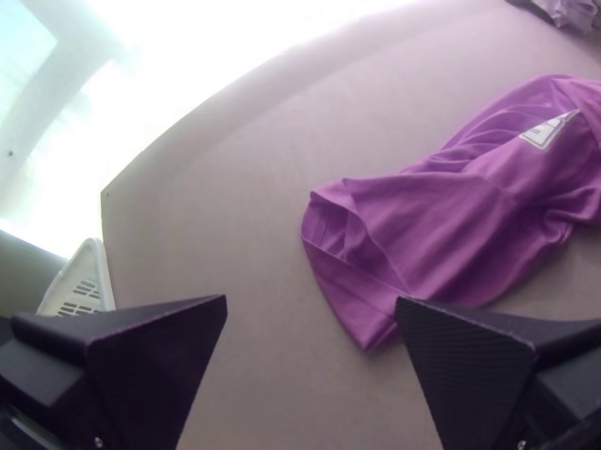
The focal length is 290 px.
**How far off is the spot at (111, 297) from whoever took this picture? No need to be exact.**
It's about 32 centimeters away.

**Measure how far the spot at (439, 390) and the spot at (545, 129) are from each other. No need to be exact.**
I get 28 centimeters.

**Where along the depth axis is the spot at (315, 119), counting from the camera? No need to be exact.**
Looks like 33 centimeters.

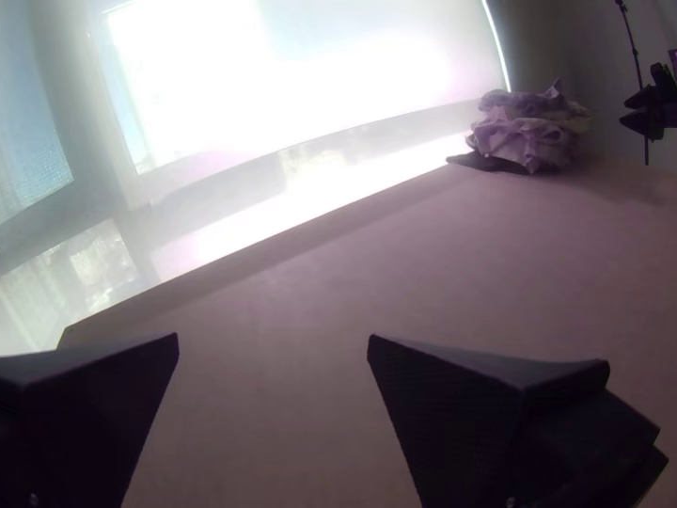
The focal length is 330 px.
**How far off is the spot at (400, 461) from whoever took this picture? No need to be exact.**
It's about 16 centimeters away.

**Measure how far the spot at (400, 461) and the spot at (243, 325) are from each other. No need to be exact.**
I get 20 centimeters.

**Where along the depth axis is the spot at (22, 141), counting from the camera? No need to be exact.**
Looks like 38 centimeters.

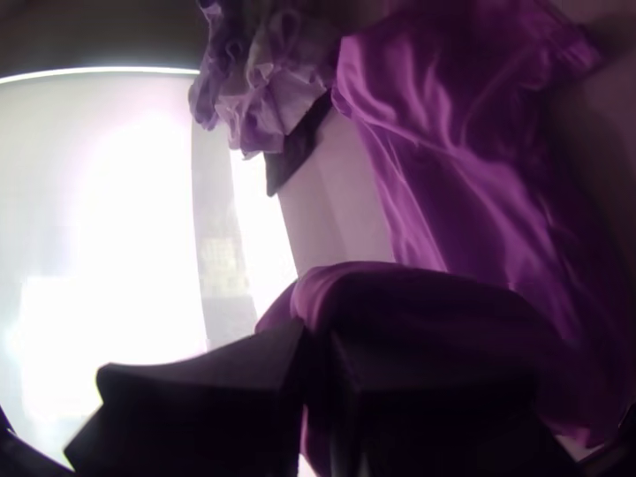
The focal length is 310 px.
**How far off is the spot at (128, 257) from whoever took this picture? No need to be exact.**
It's about 47 centimeters away.

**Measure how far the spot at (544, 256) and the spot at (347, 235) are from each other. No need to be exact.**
I get 22 centimeters.

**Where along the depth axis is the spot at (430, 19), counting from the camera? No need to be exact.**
Looks like 18 centimeters.

